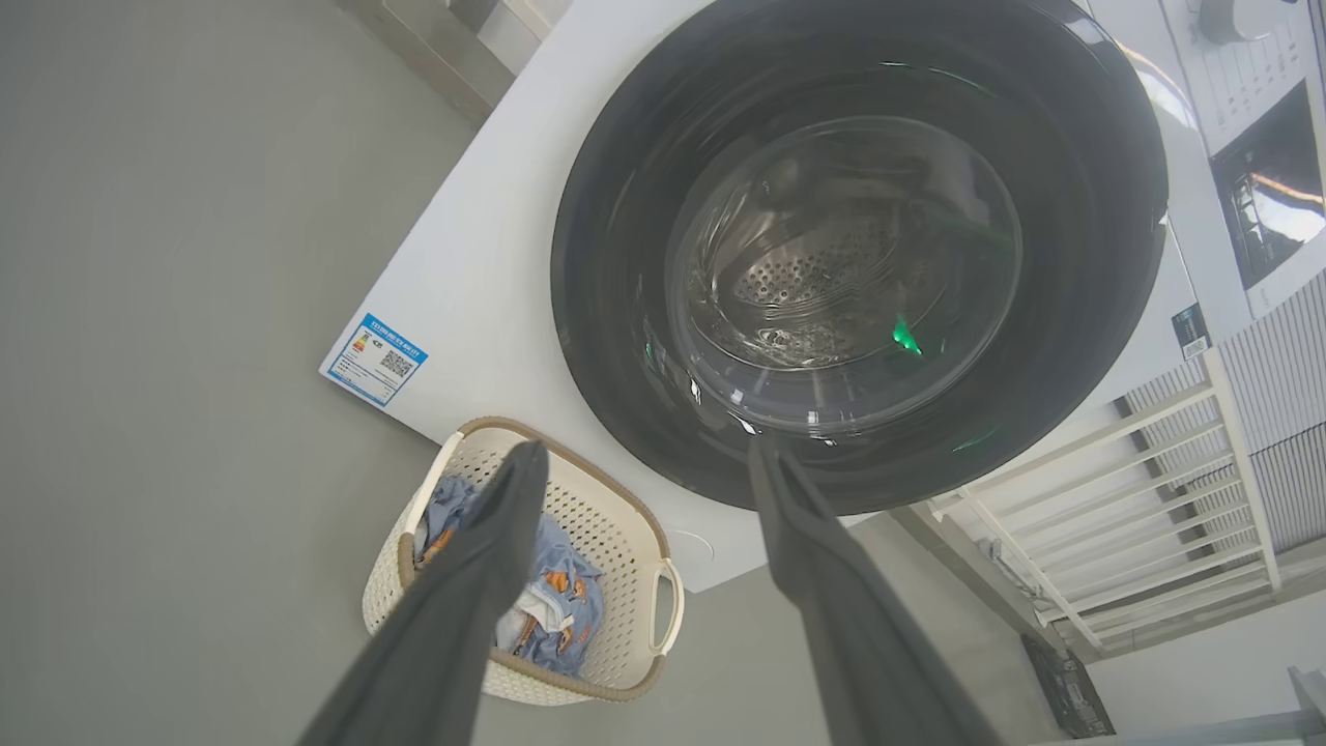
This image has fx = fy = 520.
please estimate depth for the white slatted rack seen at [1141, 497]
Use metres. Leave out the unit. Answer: 1.541
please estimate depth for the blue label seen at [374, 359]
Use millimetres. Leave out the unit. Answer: 508
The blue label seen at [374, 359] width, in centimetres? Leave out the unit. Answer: 6.6
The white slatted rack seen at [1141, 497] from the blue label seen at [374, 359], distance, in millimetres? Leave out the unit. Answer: 2099
